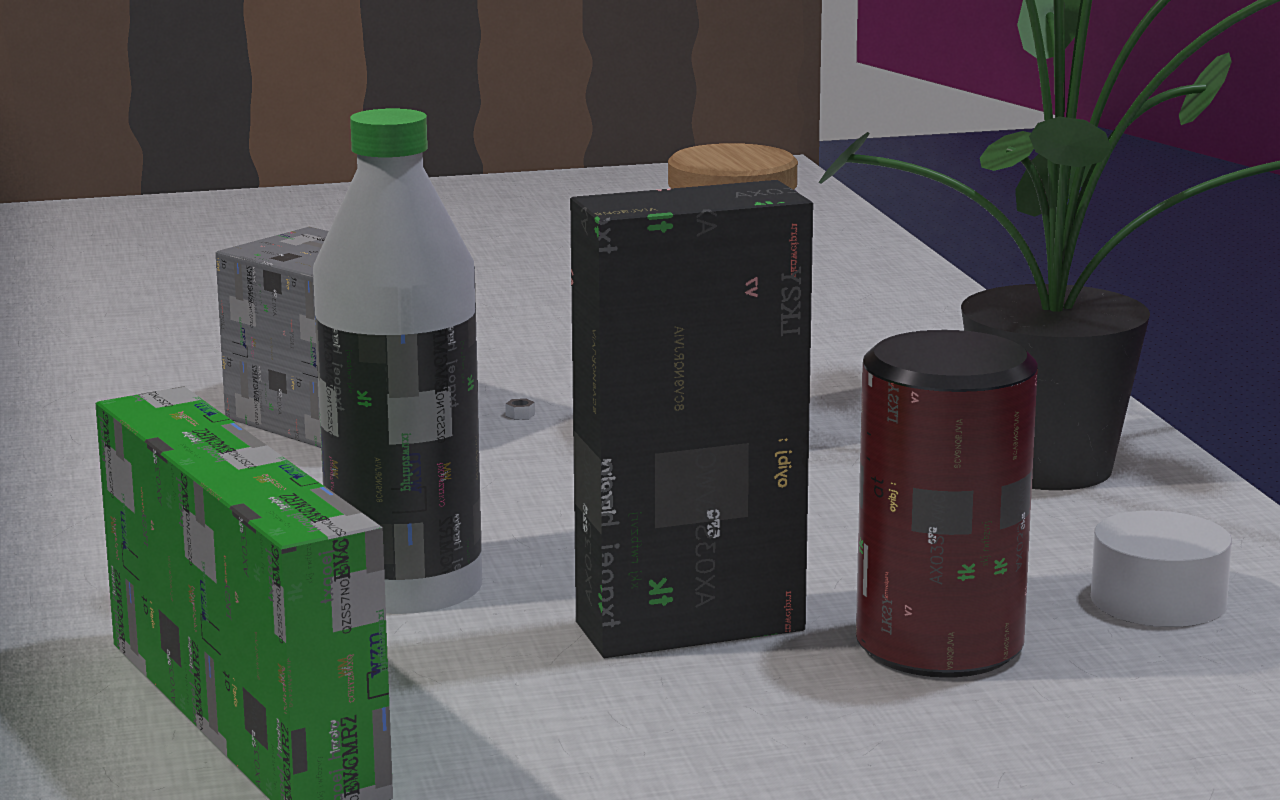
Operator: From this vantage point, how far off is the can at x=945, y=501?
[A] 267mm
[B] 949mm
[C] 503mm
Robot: [B]
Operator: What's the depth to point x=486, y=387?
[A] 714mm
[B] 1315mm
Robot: [B]
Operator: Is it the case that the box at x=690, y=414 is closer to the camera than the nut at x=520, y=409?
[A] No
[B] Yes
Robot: [B]
